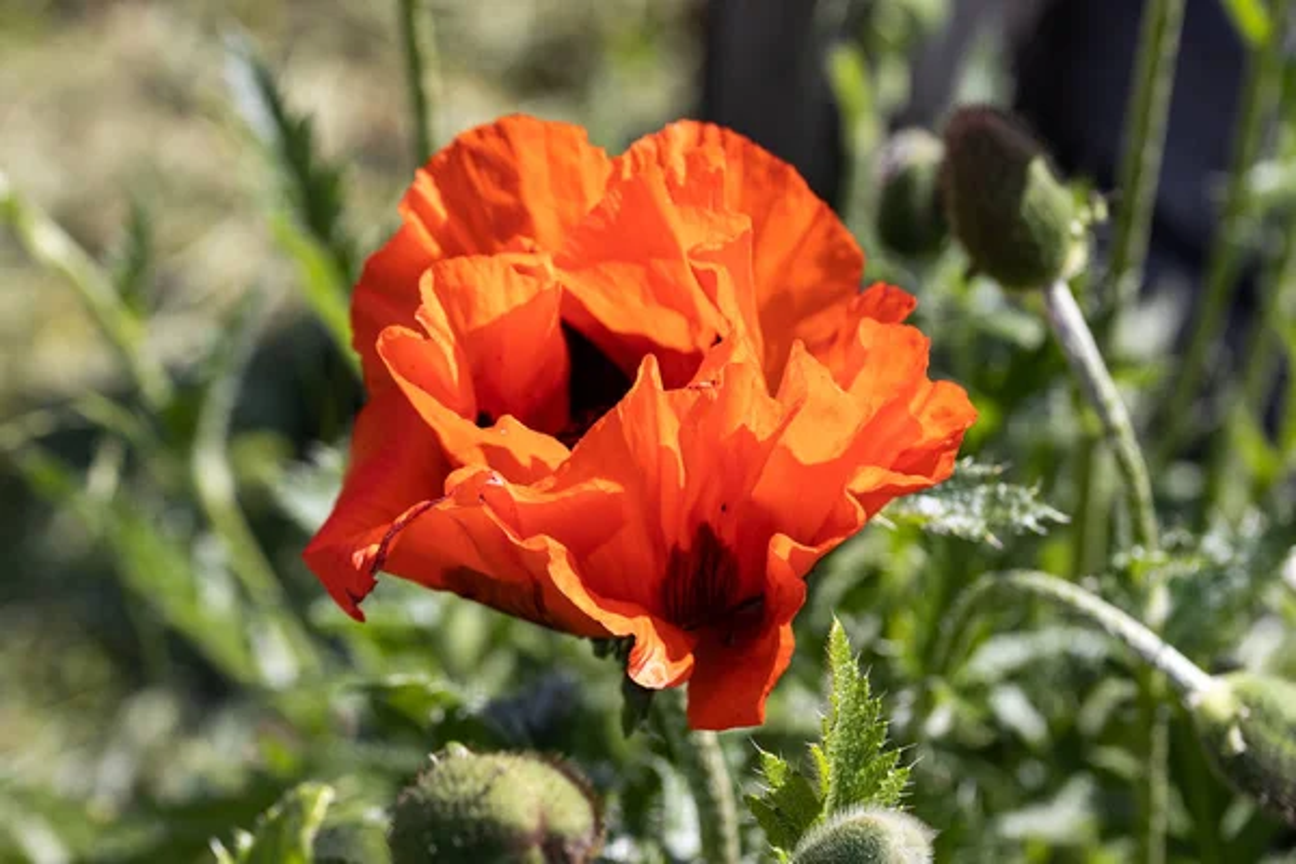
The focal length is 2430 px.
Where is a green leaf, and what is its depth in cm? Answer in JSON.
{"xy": [299, 189], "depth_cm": 55.3}
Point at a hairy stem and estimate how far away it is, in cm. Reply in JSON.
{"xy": [1104, 405], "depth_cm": 44.6}
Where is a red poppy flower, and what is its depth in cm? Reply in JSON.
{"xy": [631, 402], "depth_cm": 37.4}
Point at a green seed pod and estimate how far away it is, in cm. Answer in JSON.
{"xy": [1007, 201], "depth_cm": 45.0}
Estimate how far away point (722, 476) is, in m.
0.388
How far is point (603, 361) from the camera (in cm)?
42.6
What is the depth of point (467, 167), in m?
0.413
